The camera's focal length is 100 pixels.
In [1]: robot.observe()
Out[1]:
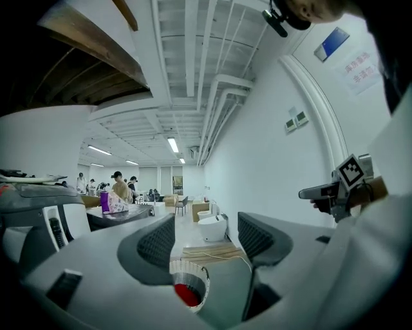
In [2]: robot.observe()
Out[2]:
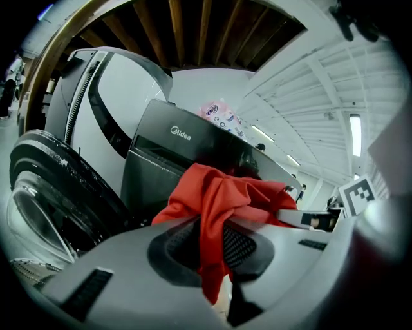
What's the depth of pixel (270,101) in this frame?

6.3 feet

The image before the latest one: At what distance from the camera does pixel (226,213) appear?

7.0 feet

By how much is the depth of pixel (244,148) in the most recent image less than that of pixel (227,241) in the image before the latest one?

5.3 feet

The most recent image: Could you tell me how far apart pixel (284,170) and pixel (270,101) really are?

9.0 feet

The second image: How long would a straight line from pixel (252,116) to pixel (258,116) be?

1.0 feet

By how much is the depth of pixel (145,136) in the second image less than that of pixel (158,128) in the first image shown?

6.5 feet

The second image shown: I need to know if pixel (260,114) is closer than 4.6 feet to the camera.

nope

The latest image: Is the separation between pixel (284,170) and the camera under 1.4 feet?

yep

